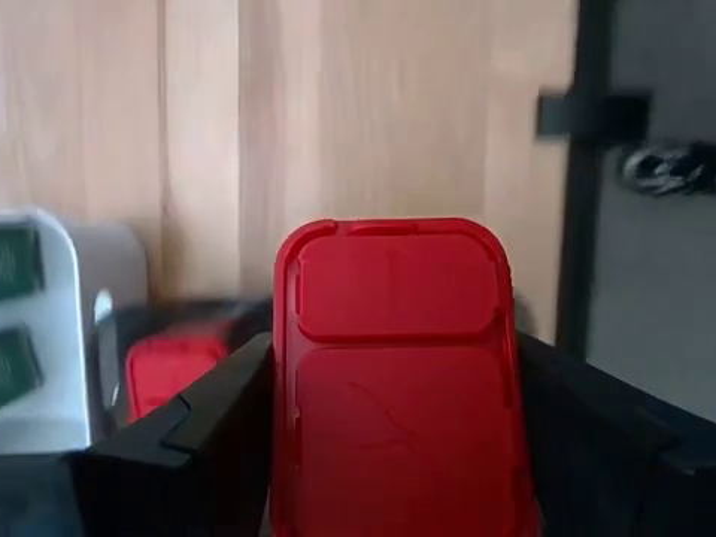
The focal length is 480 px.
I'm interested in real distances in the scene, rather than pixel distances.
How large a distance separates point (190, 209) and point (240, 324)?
0.089 m

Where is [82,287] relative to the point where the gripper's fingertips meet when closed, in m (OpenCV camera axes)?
(-0.129, -0.012, 0.100)

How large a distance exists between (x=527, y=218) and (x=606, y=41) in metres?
0.105

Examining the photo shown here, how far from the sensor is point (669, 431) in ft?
0.208

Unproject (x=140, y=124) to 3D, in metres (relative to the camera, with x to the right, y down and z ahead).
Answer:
(-0.128, -0.084, 0.278)

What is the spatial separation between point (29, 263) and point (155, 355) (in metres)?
0.127

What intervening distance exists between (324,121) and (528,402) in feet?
0.735

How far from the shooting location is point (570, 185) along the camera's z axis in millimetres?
278

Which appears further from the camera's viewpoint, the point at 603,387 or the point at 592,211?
the point at 592,211

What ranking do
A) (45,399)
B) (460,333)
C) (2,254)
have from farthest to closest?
1. (45,399)
2. (2,254)
3. (460,333)

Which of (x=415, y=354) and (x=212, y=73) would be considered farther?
(x=212, y=73)

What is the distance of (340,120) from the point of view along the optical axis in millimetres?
276

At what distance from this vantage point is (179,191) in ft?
0.925

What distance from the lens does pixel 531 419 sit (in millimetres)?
85

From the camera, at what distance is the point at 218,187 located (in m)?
0.281

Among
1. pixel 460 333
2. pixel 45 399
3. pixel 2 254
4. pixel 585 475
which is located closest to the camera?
pixel 585 475

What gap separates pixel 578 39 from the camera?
270 mm

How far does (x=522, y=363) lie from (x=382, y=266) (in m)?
0.031

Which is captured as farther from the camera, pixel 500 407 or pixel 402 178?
pixel 402 178

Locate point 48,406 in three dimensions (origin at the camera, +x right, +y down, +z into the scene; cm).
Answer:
(-19.6, 8.7, 29.4)

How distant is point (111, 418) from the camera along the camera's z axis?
0.219m

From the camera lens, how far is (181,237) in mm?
285

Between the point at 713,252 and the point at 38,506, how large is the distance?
0.996 meters

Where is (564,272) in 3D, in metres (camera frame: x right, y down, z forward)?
(0.119, 0.002, 0.284)

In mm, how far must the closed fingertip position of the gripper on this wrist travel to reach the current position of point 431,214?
183

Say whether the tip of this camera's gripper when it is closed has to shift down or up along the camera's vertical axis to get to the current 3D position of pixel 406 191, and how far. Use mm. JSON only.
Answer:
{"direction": "up", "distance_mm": 64}

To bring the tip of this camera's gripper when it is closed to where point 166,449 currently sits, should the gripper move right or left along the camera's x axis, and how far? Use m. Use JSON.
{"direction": "left", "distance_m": 0.029}
